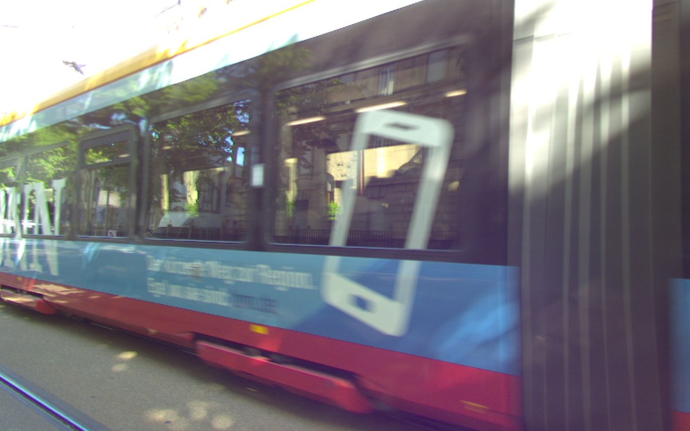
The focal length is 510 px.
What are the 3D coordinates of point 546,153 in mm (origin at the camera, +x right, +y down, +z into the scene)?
(1012, -303, 2459)

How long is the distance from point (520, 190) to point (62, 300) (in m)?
7.04

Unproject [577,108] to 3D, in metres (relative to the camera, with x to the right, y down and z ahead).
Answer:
(1.14, -0.51, 2.38)

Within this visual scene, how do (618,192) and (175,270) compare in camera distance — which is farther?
(175,270)

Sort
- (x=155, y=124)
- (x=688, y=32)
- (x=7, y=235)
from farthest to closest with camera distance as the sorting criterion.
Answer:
(x=7, y=235) → (x=155, y=124) → (x=688, y=32)

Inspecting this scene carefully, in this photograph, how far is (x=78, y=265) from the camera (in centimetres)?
660

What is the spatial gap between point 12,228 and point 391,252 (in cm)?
736

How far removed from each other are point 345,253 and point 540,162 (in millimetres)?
1430

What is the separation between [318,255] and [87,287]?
4069 mm

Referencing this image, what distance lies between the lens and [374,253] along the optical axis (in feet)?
10.5

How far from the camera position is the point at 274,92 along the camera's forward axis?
3.81 metres

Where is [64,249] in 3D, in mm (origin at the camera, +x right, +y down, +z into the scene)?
(-3564, 418, 6828)

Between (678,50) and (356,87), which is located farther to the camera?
(356,87)

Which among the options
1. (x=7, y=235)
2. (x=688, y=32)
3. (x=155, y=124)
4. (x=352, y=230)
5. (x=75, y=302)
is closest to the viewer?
(x=688, y=32)

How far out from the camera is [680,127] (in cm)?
216

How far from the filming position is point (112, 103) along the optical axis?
6.22 meters

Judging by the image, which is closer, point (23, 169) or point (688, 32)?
point (688, 32)

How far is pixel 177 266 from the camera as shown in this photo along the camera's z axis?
4.89m

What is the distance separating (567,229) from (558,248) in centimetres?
10

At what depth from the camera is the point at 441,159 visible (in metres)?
3.06

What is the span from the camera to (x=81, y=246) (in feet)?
21.2

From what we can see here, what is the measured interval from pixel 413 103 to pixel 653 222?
3.65m

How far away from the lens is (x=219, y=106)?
4.53m
